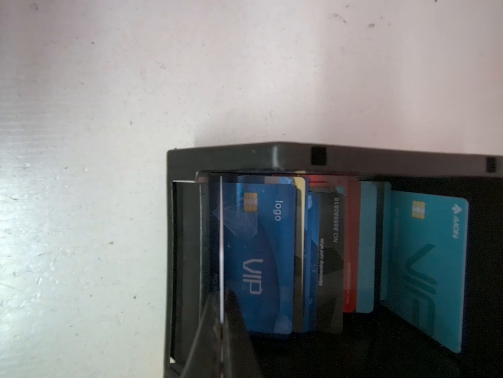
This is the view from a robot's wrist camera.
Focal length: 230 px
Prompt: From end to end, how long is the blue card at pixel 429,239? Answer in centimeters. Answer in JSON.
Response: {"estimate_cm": 8.4}

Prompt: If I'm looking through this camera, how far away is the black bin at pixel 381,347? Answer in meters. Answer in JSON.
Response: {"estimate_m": 0.141}

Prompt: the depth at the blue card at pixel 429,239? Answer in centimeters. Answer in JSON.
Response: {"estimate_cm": 15.0}

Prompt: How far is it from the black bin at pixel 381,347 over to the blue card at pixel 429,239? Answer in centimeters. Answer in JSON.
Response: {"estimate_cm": 7.1}

